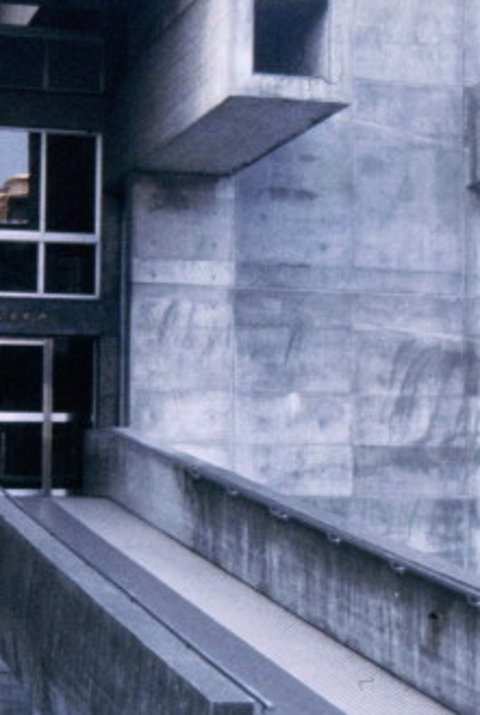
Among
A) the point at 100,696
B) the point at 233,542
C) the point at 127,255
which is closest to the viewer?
the point at 100,696

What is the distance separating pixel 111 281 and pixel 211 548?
233 inches

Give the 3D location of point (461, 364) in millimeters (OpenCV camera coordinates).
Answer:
(2903, 87, 20784)

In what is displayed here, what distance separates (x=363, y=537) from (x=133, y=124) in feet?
27.7

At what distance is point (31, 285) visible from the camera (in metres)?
20.8

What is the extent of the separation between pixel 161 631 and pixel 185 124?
898 cm

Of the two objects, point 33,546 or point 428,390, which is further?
point 428,390

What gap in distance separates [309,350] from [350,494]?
75.0 inches

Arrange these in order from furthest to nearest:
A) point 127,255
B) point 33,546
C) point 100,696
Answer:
point 127,255 > point 33,546 > point 100,696

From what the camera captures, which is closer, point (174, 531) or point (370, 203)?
point (174, 531)

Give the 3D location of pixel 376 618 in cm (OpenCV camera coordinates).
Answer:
(107, 204, 1241)

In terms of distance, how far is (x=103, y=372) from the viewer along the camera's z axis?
20561 millimetres

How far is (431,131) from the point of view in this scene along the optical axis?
21.0 meters

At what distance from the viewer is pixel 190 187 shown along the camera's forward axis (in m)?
20.0

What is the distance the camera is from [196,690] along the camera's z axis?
832cm

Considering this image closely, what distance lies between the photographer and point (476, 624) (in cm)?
1109

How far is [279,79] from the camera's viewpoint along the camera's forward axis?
16546mm

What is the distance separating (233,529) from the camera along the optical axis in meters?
15.0

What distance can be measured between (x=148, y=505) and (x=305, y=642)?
5.16m

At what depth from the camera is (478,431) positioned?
818 inches

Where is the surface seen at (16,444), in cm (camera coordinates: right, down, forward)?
(-295, 114, 2086)

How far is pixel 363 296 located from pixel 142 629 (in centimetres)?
1141

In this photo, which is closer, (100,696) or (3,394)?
(100,696)
